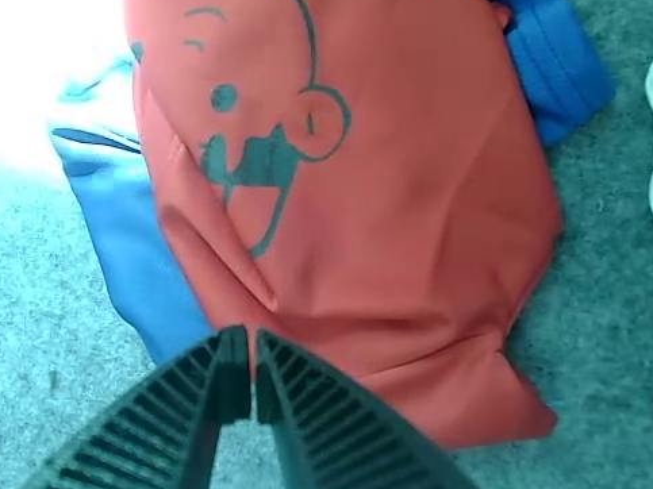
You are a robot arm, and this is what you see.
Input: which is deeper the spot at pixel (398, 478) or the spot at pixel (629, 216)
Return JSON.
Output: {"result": "spot at pixel (629, 216)"}
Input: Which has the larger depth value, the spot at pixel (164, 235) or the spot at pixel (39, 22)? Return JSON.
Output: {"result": "spot at pixel (39, 22)"}
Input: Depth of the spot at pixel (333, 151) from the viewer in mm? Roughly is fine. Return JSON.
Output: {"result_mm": 222}
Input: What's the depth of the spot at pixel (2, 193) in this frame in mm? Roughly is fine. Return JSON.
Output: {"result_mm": 281}
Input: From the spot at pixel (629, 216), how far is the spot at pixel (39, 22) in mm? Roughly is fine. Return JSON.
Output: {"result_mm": 270}
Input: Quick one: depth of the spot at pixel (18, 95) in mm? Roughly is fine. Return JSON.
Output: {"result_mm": 282}
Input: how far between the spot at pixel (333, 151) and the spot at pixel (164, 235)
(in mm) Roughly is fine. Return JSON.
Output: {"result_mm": 72}
